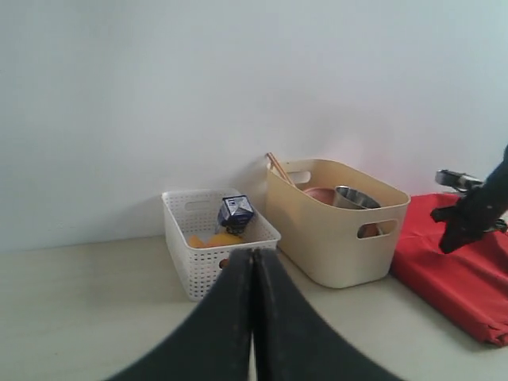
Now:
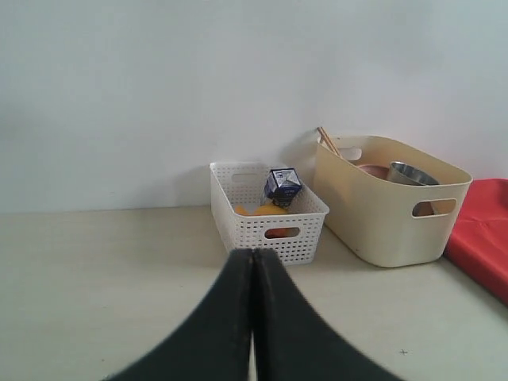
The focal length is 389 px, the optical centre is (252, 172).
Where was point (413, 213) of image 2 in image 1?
[359, 236]
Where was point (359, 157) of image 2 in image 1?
[308, 180]
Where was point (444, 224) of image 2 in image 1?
[388, 243]
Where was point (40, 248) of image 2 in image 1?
out of view
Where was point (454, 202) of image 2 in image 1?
[395, 222]
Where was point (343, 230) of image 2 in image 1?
[296, 254]
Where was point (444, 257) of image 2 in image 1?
[390, 274]
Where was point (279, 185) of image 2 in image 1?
[232, 213]
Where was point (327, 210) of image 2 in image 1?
[279, 237]
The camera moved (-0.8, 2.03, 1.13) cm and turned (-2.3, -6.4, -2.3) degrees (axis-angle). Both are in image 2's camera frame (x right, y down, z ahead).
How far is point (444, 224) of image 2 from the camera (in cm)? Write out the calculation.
In image 1: (388, 243)
Lens distortion: small
Corrected for the turn = (388, 243) rotated by (2.3, 6.4, 2.3) degrees = (435, 236)
Shift in y = 236 - 224 = 12 px
Pixels from centre = 236 - 172 = 64 px
Depth = (focal length × move down - pixels from centre × move ahead) / shift = (389 × 2.03 - 64 × 1.13) / 12 = (789.67 - 72.32) / 12 = 717.35 / 12 = 59.8 cm
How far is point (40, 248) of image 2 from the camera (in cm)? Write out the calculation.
In image 1: out of view, so can't triangulate
Estimated depth ≈ 56.9 cm
